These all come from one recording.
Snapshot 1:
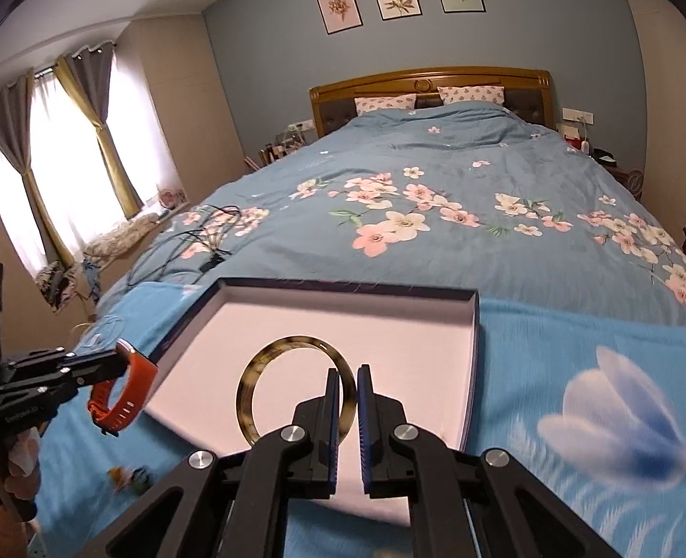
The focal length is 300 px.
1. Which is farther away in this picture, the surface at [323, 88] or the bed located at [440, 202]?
The surface at [323, 88].
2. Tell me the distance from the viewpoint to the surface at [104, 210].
183.9 cm.
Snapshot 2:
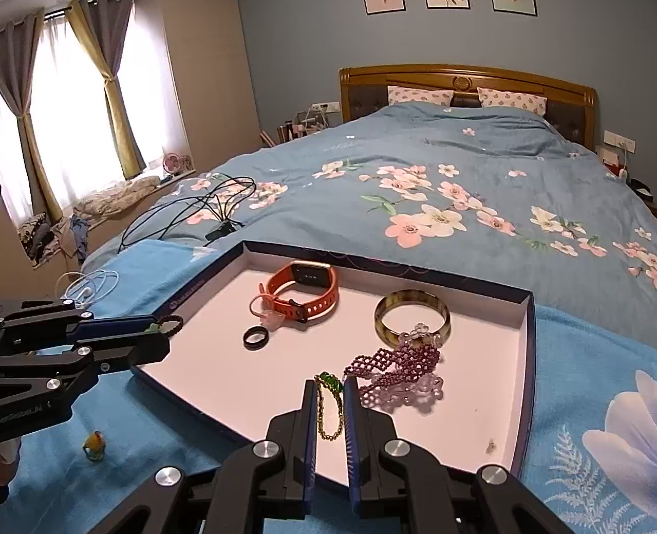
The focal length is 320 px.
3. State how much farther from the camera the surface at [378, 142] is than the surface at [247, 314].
75.5 cm.
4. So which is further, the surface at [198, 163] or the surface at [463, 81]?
The surface at [198, 163].
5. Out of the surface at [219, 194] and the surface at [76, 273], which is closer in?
The surface at [219, 194].
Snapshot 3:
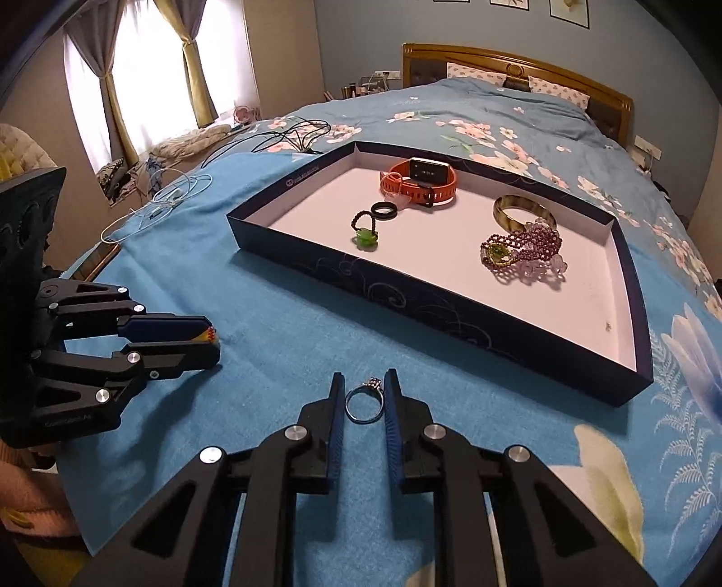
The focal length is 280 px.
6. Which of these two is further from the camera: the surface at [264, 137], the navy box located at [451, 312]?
The surface at [264, 137].
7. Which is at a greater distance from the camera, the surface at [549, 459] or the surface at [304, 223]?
The surface at [304, 223].
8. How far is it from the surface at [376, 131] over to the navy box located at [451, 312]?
59.1 cm.
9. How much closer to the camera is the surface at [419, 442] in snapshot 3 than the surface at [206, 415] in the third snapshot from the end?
14.2 cm.
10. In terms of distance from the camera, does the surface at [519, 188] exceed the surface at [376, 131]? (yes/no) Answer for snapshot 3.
No.
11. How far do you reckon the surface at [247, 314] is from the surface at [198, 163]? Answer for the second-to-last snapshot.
245.2 cm.
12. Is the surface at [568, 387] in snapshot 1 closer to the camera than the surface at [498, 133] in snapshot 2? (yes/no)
Yes.
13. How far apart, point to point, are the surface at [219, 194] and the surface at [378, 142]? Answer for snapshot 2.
56.7 cm.
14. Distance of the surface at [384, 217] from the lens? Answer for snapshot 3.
21.7 cm.
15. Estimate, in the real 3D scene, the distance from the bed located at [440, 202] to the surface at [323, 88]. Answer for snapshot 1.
194.2 cm.
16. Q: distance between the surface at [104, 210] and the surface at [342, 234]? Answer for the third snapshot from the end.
245.2 cm.
